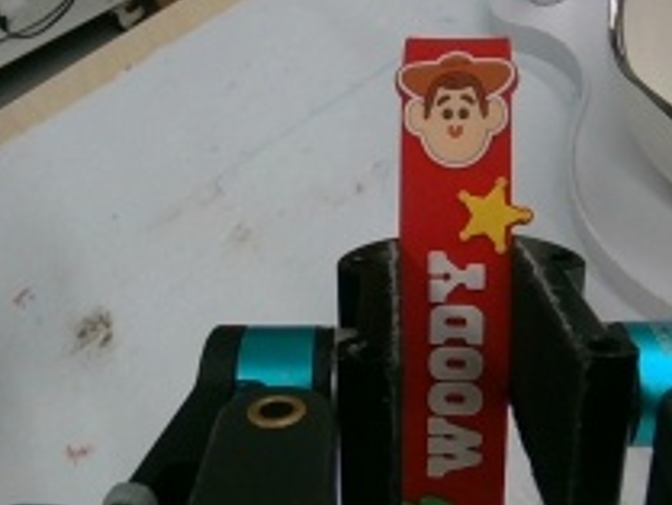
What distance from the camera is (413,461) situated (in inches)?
4.13

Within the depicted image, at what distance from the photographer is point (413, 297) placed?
102 mm

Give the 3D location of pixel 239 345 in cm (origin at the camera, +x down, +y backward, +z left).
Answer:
(1.1, -8.5, 1.1)

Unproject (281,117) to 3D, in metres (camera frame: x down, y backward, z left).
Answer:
(-0.067, -0.352, 0.026)

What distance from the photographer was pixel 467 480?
10.5cm

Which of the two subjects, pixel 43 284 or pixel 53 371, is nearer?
pixel 53 371

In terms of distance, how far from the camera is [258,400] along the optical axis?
0.233ft

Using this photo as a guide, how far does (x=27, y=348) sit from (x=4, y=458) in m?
0.051

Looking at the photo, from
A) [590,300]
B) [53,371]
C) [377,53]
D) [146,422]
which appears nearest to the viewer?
[590,300]

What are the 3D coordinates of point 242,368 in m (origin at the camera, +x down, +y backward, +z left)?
(0.014, -0.082, 0.011)

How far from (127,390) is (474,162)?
213mm

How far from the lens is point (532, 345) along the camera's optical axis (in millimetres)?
89

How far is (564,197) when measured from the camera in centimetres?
25.9

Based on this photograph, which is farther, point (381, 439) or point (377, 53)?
point (377, 53)

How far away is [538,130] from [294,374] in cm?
23.3

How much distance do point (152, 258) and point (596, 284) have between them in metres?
0.189

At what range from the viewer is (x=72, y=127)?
40.8 centimetres

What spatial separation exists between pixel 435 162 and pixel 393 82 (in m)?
0.253

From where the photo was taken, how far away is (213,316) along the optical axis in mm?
282

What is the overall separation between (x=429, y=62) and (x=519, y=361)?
4.3cm

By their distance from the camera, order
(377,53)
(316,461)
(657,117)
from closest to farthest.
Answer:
(316,461), (657,117), (377,53)

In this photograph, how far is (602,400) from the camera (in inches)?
2.88
